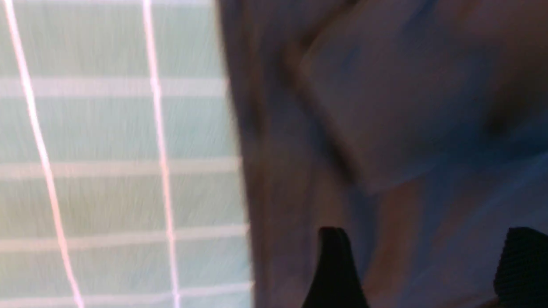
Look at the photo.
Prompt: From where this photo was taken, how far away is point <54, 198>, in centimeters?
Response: 17.0

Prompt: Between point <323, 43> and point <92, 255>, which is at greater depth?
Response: point <92, 255>

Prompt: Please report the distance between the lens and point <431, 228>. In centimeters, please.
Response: 21.3

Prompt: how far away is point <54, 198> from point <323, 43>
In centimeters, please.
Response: 12.9

